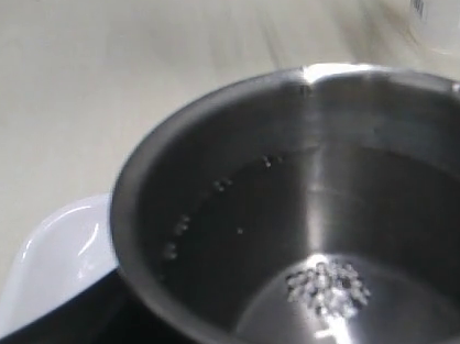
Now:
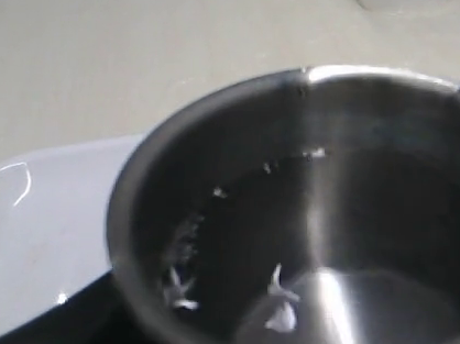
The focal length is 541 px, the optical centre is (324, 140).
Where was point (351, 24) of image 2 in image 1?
[404, 63]
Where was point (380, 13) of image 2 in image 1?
[432, 52]
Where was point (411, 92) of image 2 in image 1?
moved
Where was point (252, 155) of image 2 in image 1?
moved
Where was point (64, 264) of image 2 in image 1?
hidden
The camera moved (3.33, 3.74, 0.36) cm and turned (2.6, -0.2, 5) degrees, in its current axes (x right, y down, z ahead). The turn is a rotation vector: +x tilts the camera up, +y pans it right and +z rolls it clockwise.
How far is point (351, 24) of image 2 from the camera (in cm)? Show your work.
In image 1: (404, 63)
Lens distortion: small
With the camera's turn undone = (404, 63) rotated by (-2.6, 0.2, -5) degrees = (400, 81)
Parallax in y = 81 - 24 = 57 px
Pixels from centre = 81 - 140 = -59 px
Depth = (focal length * move down - pixels from centre * move ahead) / parallax = (541 * 3.74 - (-59) * 0.36) / 57 = (2023.34 - (-21.24)) / 57 = 2044.58 / 57 = 35.9 cm
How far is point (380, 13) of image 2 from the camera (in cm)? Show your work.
In image 1: (432, 52)
Lens distortion: small
With the camera's turn undone = (432, 52) rotated by (-2.6, 0.2, -5) degrees = (426, 68)
Parallax in y = 68 - 13 = 55 px
Pixels from centre = 68 - 140 = -72 px
Depth = (focal length * move down - pixels from centre * move ahead) / parallax = (541 * 3.74 - (-72) * 0.36) / 55 = (2023.34 - (-25.92)) / 55 = 2049.26 / 55 = 37.3 cm
